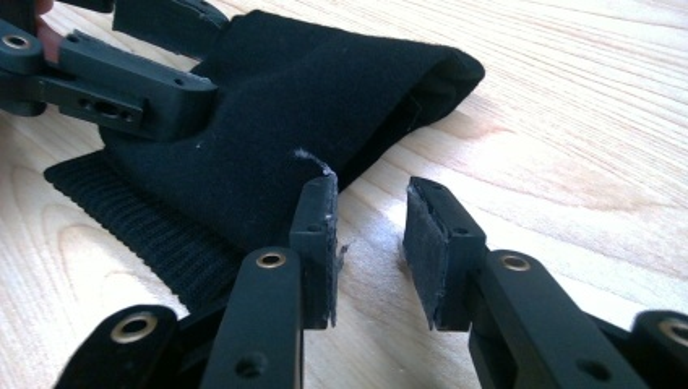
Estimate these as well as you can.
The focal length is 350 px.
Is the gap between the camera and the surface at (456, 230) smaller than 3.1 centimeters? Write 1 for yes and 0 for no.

0

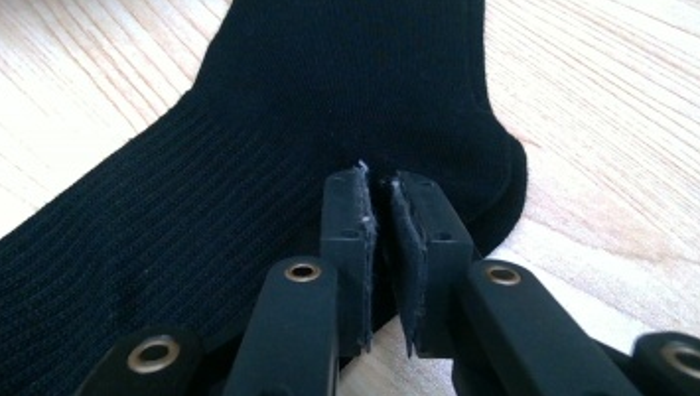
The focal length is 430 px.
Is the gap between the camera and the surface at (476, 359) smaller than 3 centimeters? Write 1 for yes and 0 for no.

0

